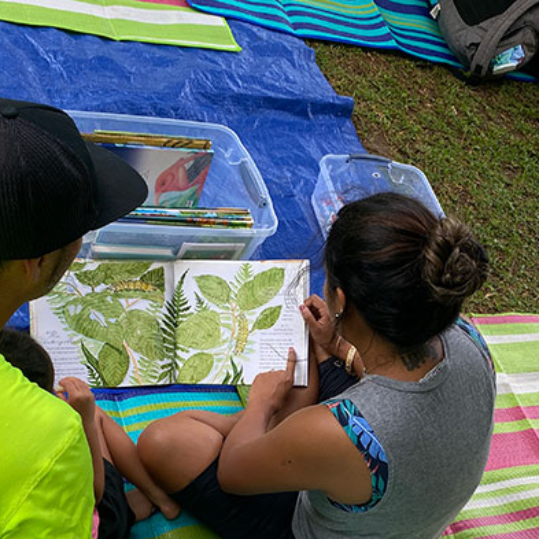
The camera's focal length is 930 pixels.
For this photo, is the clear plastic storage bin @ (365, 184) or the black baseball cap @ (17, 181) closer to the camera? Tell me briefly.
The black baseball cap is closest.
